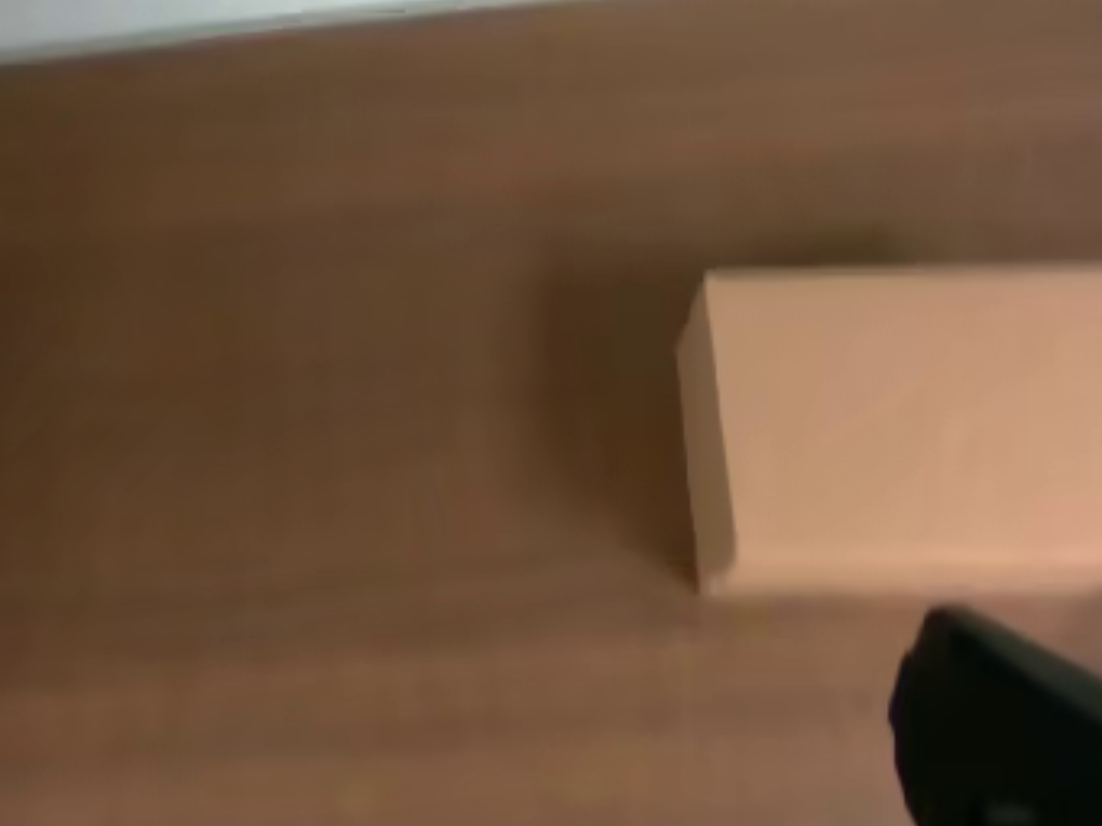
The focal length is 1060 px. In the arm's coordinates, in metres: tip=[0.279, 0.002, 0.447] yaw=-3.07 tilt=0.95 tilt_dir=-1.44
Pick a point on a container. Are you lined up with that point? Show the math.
Container: pixel (948, 432)
Where the gripper would land if lowered vertically: (492, 814)
Gap right in the picture ≈ 0.206 m
Gap up in the picture ≈ 0.148 m
Picture right, in the arm's axes = (cos(yaw), sin(yaw)) = (cos(-3.07), sin(-3.07)) = (-0.997, -0.072)
Picture up, in the arm's axes = (-sin(yaw), cos(yaw)) = (0.072, -0.997)
Move = gap right · picture right + gap up · picture up = 0.206 · (-0.997, -0.072) + 0.148 · (0.072, -0.997) = (-0.195, -0.162) m
New position = tip + move = (0.279, 0.002) + (-0.195, -0.162) = (0.084, -0.160) m
Distance to move = √((-0.195)² + (-0.162)²) = 0.254 m
Lined up (within 0.02 m)? 0.254 ≥ 0.02, so no
